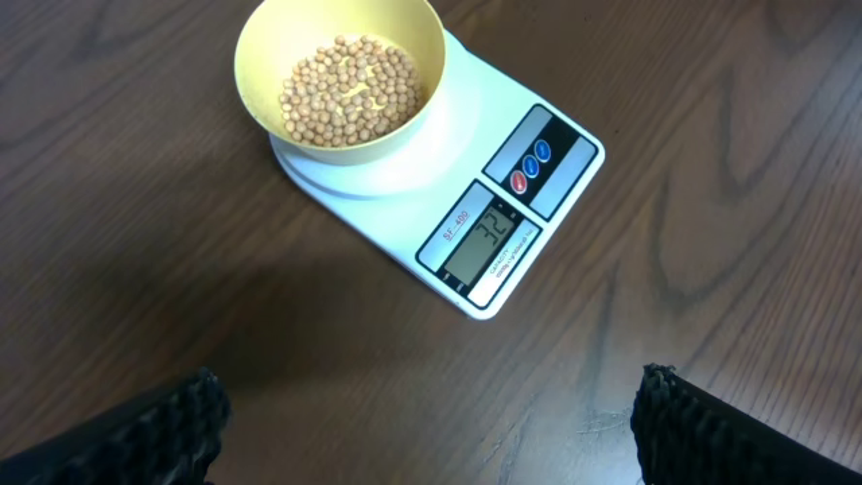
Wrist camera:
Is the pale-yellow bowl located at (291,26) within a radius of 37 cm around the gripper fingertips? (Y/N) Y.
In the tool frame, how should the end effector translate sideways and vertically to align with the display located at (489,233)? Right 3.6 cm; down 4.6 cm.
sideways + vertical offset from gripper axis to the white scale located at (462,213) Right 1.9 cm; down 3.5 cm.
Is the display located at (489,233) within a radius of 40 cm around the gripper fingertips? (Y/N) Y.
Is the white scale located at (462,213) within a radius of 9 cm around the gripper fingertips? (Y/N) N.
